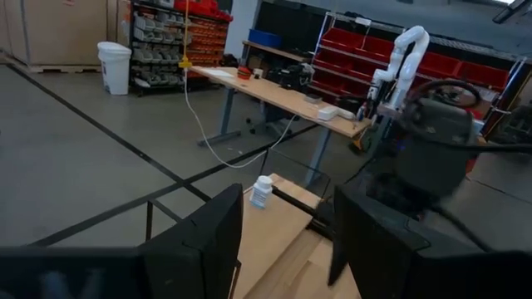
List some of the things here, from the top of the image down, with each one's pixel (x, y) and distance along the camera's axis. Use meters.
- large cardboard box: [68, 32], 3.761 m
- blue storage bin: [257, 36], 5.235 m
- red storage bin: [337, 38], 4.806 m
- red storage bin: [374, 48], 4.572 m
- white trash bin: [114, 57], 3.503 m
- red storage bin: [330, 60], 4.883 m
- red storage bin: [441, 66], 4.217 m
- red storage bin: [362, 69], 4.690 m
- red storage bin: [496, 79], 3.784 m
- red storage bin: [331, 82], 4.959 m
- red storage bin: [350, 88], 4.852 m
- wooden workbench: [293, 101], 2.558 m
- white pill bottle: [262, 190], 0.721 m
- wooden workbench: [280, 258], 0.661 m

